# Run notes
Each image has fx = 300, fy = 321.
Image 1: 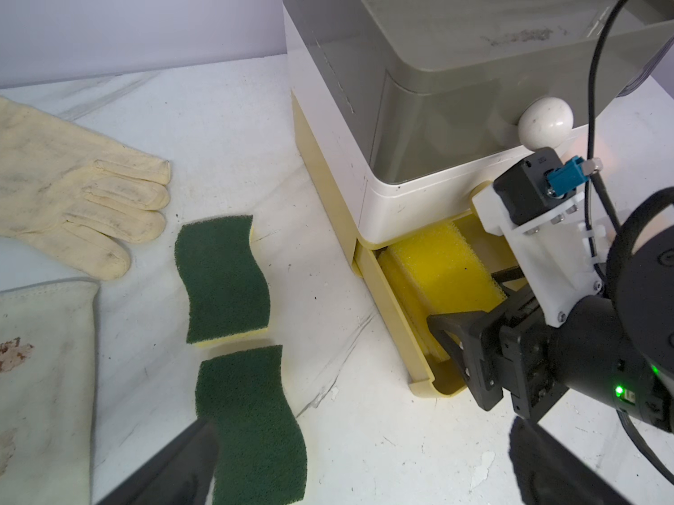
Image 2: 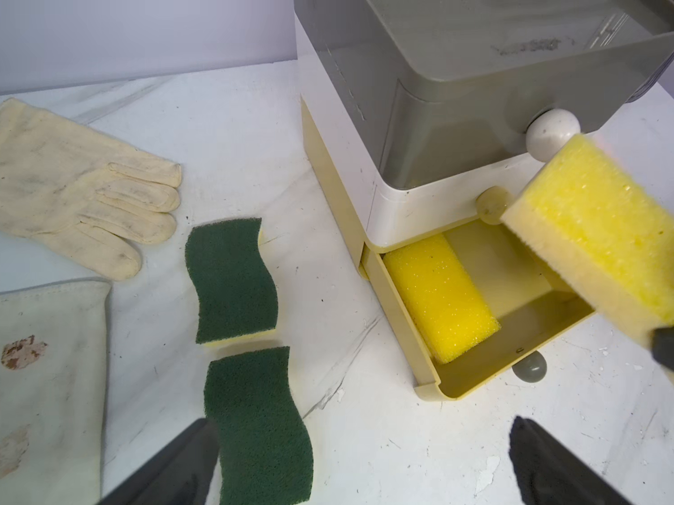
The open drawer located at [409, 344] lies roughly 7.1 inches from the fingertips.
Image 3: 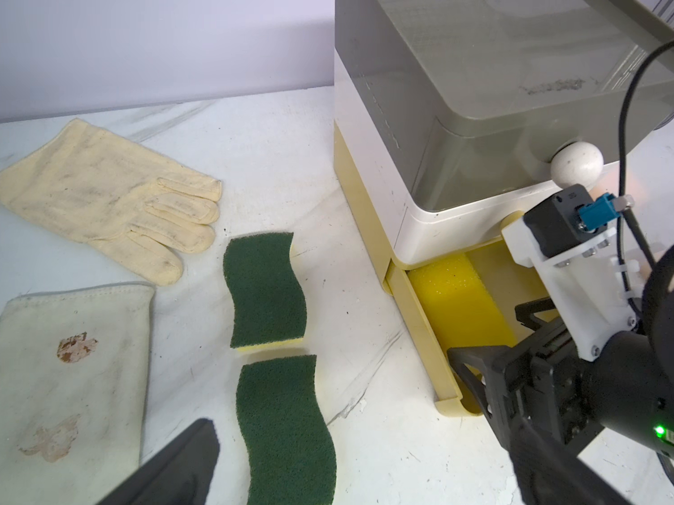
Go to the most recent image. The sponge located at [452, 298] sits 9.3 inches from the gripper's fingertips.
